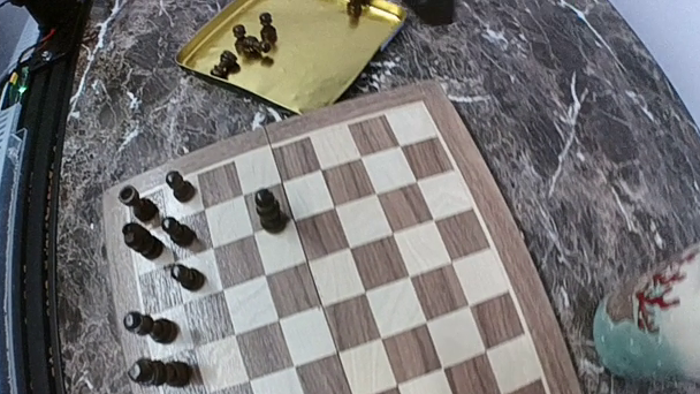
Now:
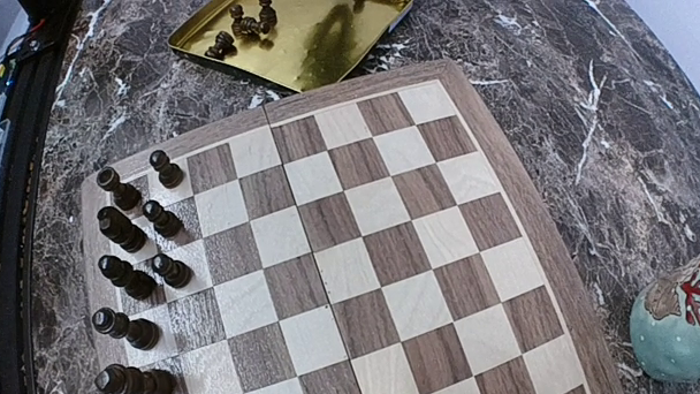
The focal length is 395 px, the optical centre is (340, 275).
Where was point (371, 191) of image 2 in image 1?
[358, 208]
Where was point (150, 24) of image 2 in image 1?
[157, 38]
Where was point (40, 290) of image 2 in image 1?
[66, 291]
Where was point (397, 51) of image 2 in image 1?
[388, 69]
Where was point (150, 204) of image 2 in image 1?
[167, 220]
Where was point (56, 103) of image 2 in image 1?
[71, 114]
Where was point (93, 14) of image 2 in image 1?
[102, 25]
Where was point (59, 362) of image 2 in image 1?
[85, 354]
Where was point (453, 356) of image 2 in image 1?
[425, 351]
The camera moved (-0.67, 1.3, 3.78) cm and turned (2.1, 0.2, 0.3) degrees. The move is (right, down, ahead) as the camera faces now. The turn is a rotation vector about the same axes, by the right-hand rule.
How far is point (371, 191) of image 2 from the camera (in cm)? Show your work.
Match in image 1: (358, 208)
Lens distortion: small
With the camera's turn undone = (358, 208) rotated by (-2.1, -0.2, -0.3) degrees = (356, 223)
Parallax in y = 223 - 191 = 32 px
Pixels from centre = 223 - 275 = -52 px
Depth = (focal length × move down - pixels from centre × move ahead) / parallax = (395 × 1.3 - (-52) × 3.78) / 32 = (513.5 - (-196.56)) / 32 = 710.06 / 32 = 22.2 cm
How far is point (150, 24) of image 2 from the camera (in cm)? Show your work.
Match in image 1: (157, 38)
Lens distortion: too large to triangulate
Estimated depth ≈ 32.0 cm
